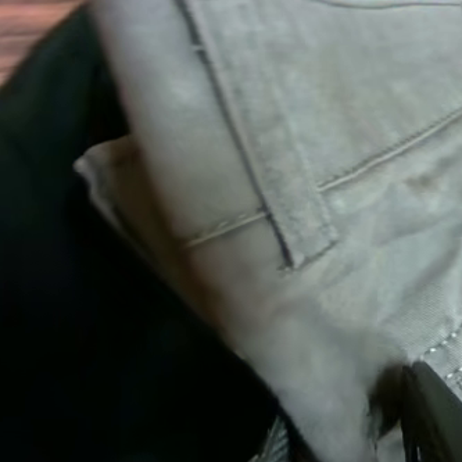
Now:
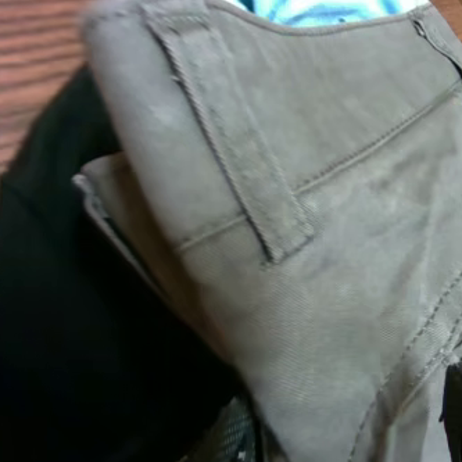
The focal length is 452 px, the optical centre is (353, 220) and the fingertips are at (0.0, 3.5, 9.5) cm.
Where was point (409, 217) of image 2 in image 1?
[450, 219]
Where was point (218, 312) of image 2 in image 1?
[231, 319]
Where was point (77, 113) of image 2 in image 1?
[81, 48]
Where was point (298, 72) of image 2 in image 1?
[342, 49]
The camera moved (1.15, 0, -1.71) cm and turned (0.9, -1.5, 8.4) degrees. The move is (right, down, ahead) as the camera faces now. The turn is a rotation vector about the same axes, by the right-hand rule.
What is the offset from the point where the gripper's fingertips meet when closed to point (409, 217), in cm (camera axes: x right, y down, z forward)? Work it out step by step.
Match in image 1: (450, 219)
Lens distortion: small
Without the rotation = (450, 219) rotated by (-0.9, 1.5, -8.4) degrees = (462, 211)
Disparity in x = 462 - 409 = 53 px
Pixels from centre = 462 - 353 = 109 px
Depth = (focal length × move right - pixels from centre × move ahead) / disparity = (452 × 1.15 - 109 × (-1.71)) / 53 = (519.8 - (-186.39)) / 53 = 706.19 / 53 = 13.3 cm
Right of the camera = (x - centre x) × depth / focal length = (409 - 353) × 13.3 / 452 = 1.6 cm
Down from the camera = (y - centre y) × depth / focal length = (217 - 220) × 13.3 / 452 = -0.1 cm
Offset = (right, down, depth) - fingertips = (1.6, -0.1, 13.3) - (0.0, 3.5, 9.5) = (1.6, -3.6, 3.8) cm
Would the fingertips close on that exact spot? no
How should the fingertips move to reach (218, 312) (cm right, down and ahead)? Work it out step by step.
Match in image 1: (231, 319)
Lens distortion: small
Without the rotation = (231, 319) rotated by (-0.9, 1.5, -8.4) degrees = (259, 342)
Disparity in x = 259 - 218 = 41 px
Pixels from centre = 259 - 353 = -94 px
Depth = (focal length × move right - pixels from centre × move ahead) / disparity = (452 × 1.15 - (-94) × (-1.71)) / 41 = (519.8 - 160.74) / 41 = 359.06 / 41 = 8.8 cm
Right of the camera = (x - centre x) × depth / focal length = (218 - 353) × 8.8 / 452 = -2.6 cm
Down from the camera = (y - centre y) × depth / focal length = (312 - 220) × 8.8 / 452 = 1.8 cm
Offset = (right, down, depth) - fingertips = (-2.6, 1.8, 8.8) - (0.0, 3.5, 9.5) = (-2.6, -1.7, -0.7) cm
Would the fingertips close on that exact spot? no
